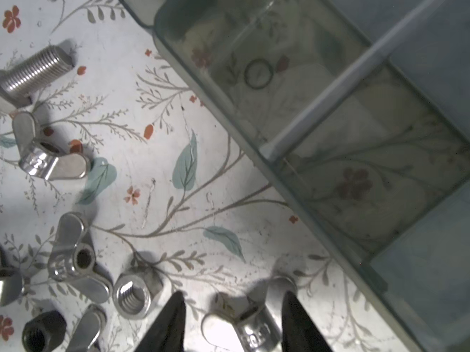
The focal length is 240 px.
Prompt: Suppose the silver bolt near x=23, y=72 leans over sideways onto the silver wing nut near x=242, y=330. Which side of the silver bolt near x=23, y=72 should be propped, right or left, camera's view?
Response: right

Prompt: Which direction, right or left, must x grow across the image so that the silver wing nut near x=242, y=330 gets a smaller x than the silver hex nut near x=136, y=297?
Response: left

Prompt: Shifting my gaze from the silver hex nut near x=136, y=297 to the silver bolt near x=23, y=72 in this shot, do my eyes move right or left?
Response: left

Prompt: Which is safer from a crop that removes the bottom part of the photo, the silver bolt near x=23, y=72 or the silver wing nut near x=242, y=330?
Response: the silver bolt

